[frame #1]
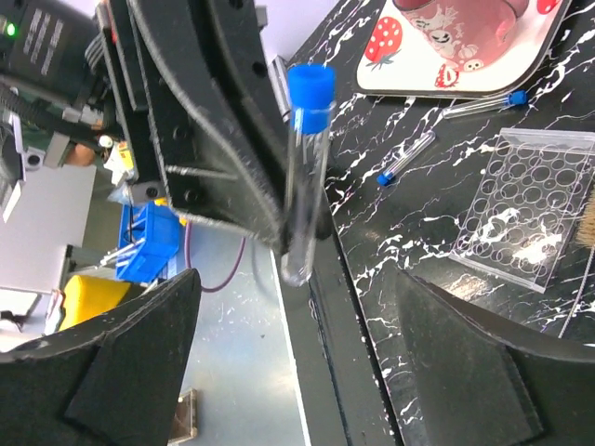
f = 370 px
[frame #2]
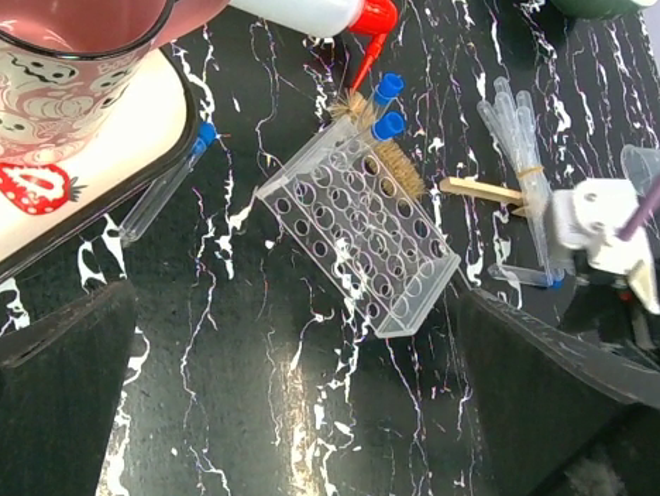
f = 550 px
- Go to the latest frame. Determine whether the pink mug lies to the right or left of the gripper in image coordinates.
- Left
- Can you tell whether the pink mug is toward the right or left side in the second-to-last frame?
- Right
